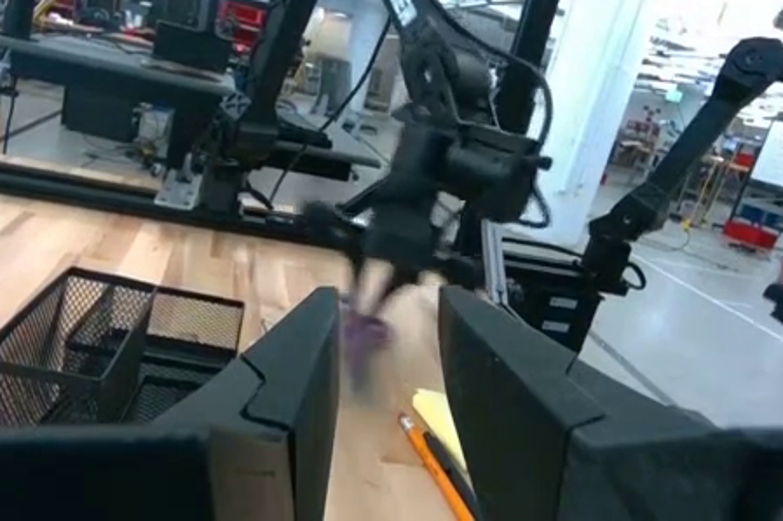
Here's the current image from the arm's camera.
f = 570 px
**Question for the scene: gripper goes 8 cm ahead in its facing direction — is the orange pencil at pixel <410, 427> still beyond it? Return JSON.**
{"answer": true}

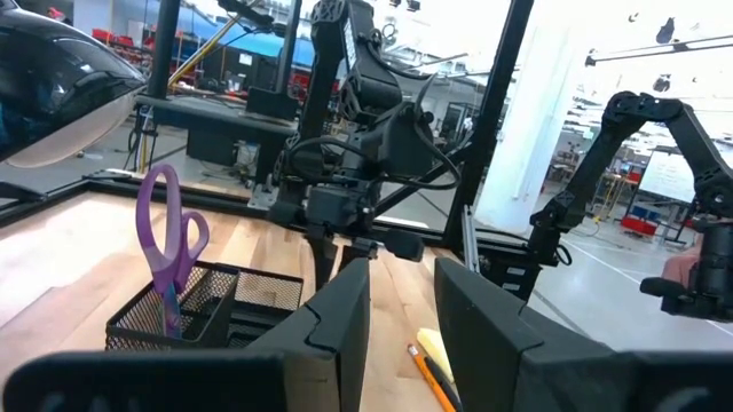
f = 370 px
**Question for the scene: gripper goes 10 cm ahead in its facing direction — is the orange pencil at pixel <418, 358> still beyond it? Return JSON.**
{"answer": true}

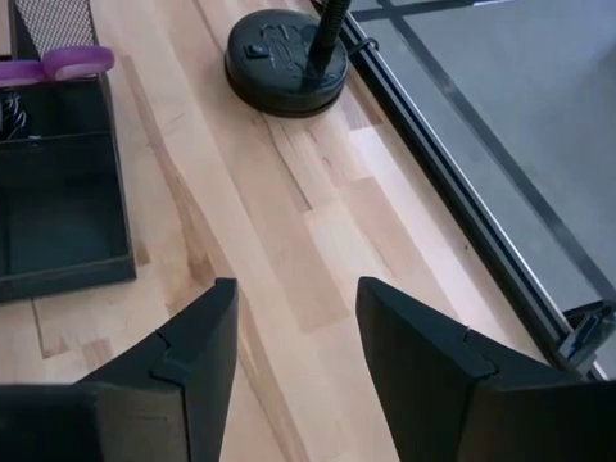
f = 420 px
**Question for the scene: gripper goes 10 cm ahead in its facing direction — is the organizer at pixel <41, 179> still beyond it? Return JSON.**
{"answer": true}

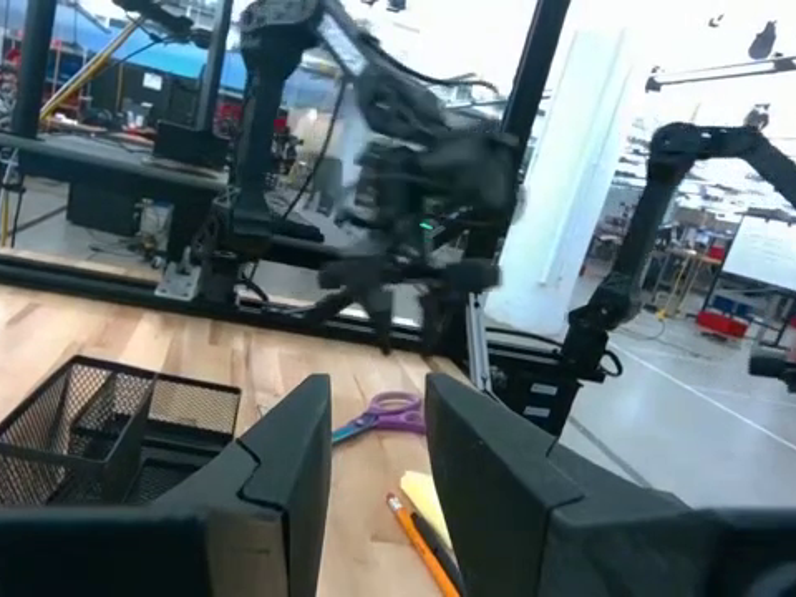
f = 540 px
**Question for the scene: gripper goes 50 cm ahead in its facing direction — is the orange pencil at pixel <398, 508> still beyond it? Return JSON.**
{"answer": false}

